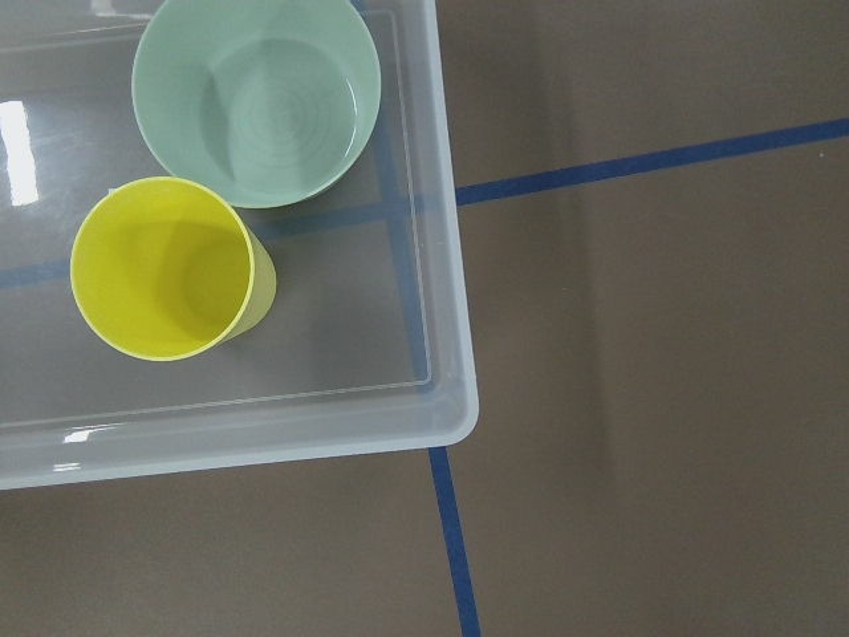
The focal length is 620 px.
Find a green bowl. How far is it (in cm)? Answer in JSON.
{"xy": [258, 92], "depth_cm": 33.8}
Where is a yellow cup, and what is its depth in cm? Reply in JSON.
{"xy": [173, 278], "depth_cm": 32.4}
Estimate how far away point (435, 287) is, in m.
0.336
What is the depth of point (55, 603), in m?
0.334
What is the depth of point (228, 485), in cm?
33.5
